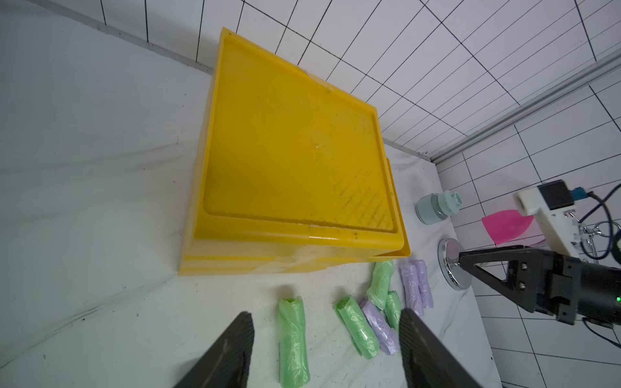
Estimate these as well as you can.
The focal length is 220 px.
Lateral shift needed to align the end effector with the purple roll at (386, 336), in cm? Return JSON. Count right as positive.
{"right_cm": 12.7}
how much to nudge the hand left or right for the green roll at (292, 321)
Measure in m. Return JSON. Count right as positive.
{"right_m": -0.042}
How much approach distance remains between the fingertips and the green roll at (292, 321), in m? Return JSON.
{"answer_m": 0.148}
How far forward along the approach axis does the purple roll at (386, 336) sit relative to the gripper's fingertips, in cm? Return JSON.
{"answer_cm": 19.7}
